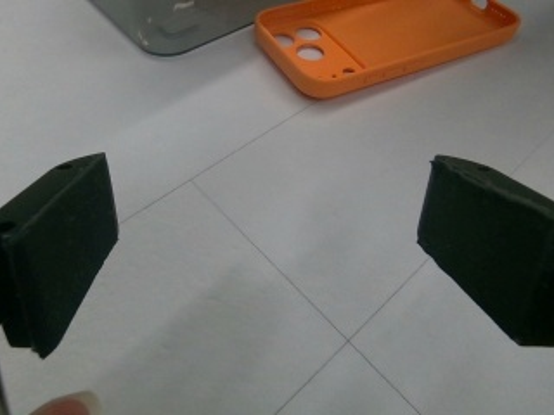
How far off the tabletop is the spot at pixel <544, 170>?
It's 0.0 cm up.
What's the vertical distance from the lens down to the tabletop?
It's 13.1 cm up.
